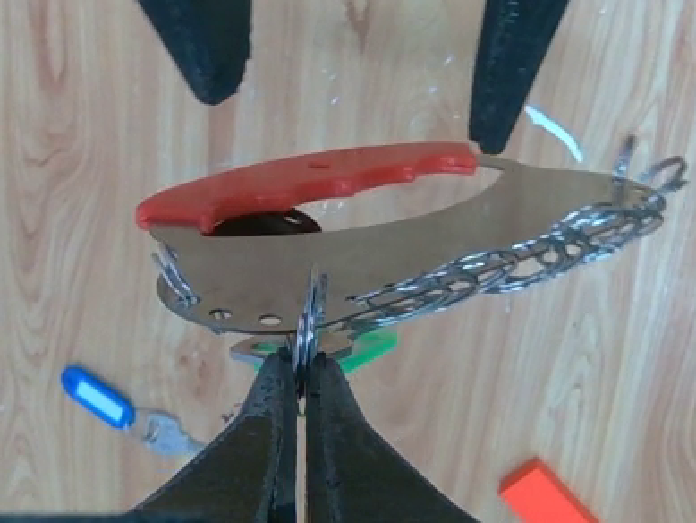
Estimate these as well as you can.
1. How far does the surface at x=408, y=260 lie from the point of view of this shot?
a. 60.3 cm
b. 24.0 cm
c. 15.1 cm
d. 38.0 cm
c
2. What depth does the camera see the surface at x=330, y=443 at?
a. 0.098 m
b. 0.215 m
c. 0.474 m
a
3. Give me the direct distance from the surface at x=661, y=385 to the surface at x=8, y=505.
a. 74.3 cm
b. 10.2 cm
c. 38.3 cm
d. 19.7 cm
c
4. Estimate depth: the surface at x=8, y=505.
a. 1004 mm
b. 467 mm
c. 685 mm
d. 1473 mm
b
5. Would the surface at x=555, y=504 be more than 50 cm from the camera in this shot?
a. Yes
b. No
b
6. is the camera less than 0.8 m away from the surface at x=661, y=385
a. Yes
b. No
a
